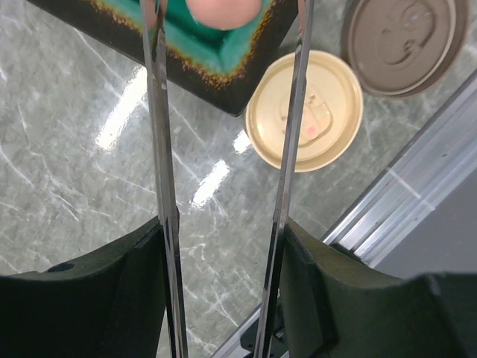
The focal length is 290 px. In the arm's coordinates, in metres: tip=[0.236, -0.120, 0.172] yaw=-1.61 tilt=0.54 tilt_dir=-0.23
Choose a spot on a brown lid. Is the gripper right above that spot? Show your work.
Brown lid: pixel (401, 44)
Spot straight below the gripper: (214, 143)
Error right in the picture ≈ 0.181 m
Error up in the picture ≈ 0.098 m
Picture right, in the arm's axes = (cos(yaw), sin(yaw)) = (cos(-1.61), sin(-1.61)) = (-0.039, -0.999)
Picture up, in the arm's axes = (-sin(yaw), cos(yaw)) = (0.999, -0.039)
Move = error right * picture right + error up * picture up = 0.181 * (-0.039, -0.999) + 0.098 * (0.999, -0.039) = (0.091, -0.185) m
Goal = tip + move = (0.236, -0.120) + (0.091, -0.185) = (0.327, -0.305) m
Distance to move = sqrt(0.091^2 + (-0.185)^2) = 0.206 m
Lined up (within 0.02 m)? 0.206 >= 0.02, so no
